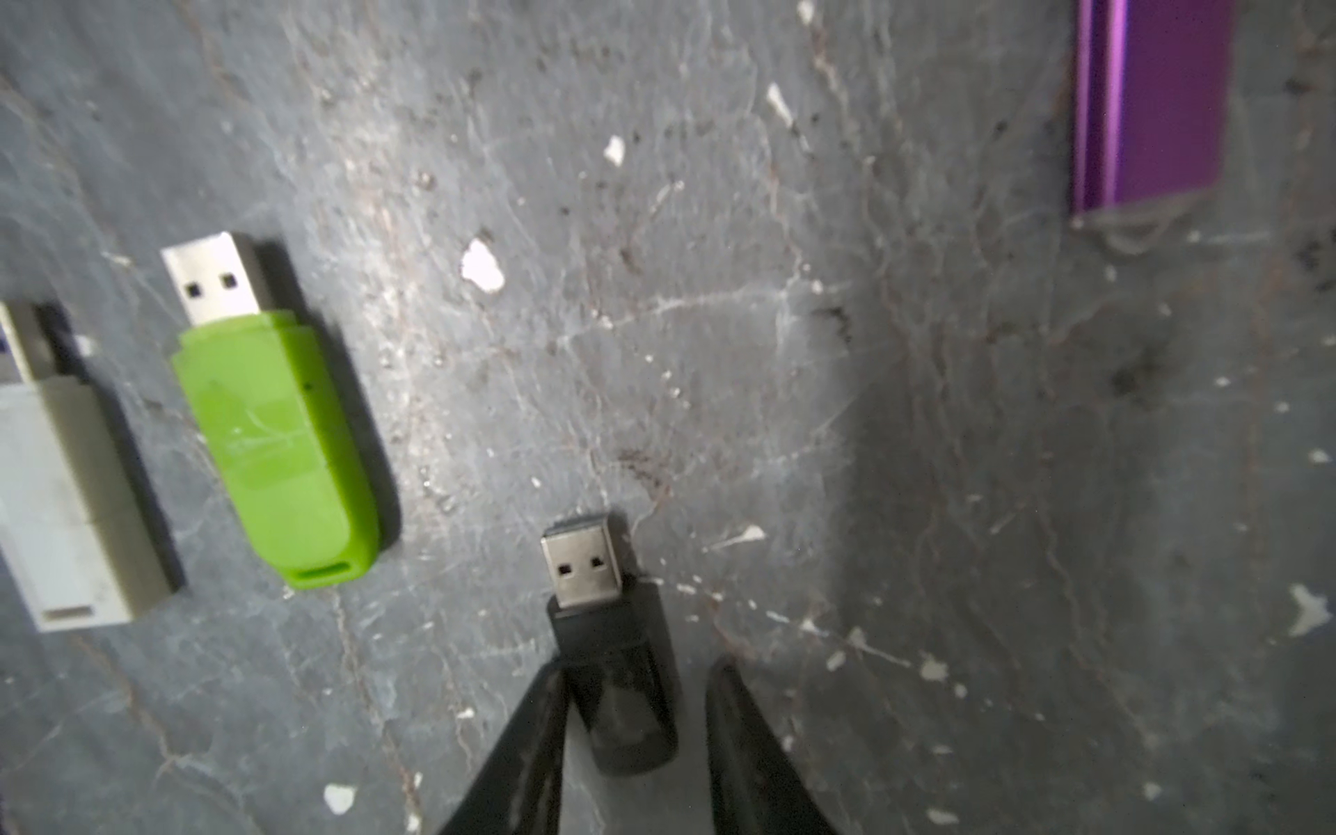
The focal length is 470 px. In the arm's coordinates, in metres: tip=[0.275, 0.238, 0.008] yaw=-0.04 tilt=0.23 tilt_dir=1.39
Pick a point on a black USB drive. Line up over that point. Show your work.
Black USB drive: at (605, 653)
Spot straight below the gripper: (649, 686)
Offset right in the image ≈ -0.008 m
Offset up in the image ≈ 0.011 m
Image right, in the arm's axes = (cos(yaw), sin(yaw)) = (cos(-0.04), sin(-0.04)) = (0.999, -0.040)
Image up, in the arm's axes = (-sin(yaw), cos(yaw)) = (0.040, 0.999)
Move = offset right × image right + offset up × image up = -0.008 × (0.999, -0.040) + 0.011 × (0.040, 0.999) = (-0.008, 0.011) m
Target = tip + move = (0.275, 0.238) + (-0.008, 0.011) = (0.267, 0.249) m
Length of the move = √((-0.008)² + 0.011²) = 0.014 m
Already lined up (within 0.02 m)? 0.014 < 0.02, so yes
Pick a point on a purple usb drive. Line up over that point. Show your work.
Purple usb drive: at (1152, 47)
Spot straight below the gripper: (649, 686)
Offset right in the image ≈ 0.068 m
Offset up in the image ≈ 0.103 m
Image right, in the arm's axes = (cos(yaw), sin(yaw)) = (cos(-0.04), sin(-0.04)) = (0.999, -0.040)
Image up, in the arm's axes = (-sin(yaw), cos(yaw)) = (0.040, 0.999)
Move = offset right × image right + offset up × image up = 0.068 × (0.999, -0.040) + 0.103 × (0.040, 0.999) = (0.072, 0.100) m
Target = tip + move = (0.275, 0.238) + (0.072, 0.100) = (0.347, 0.338) m
Length of the move = √(0.072² + 0.100²) = 0.123 m
Already lined up (within 0.02 m)? 0.123 ≥ 0.02, so no
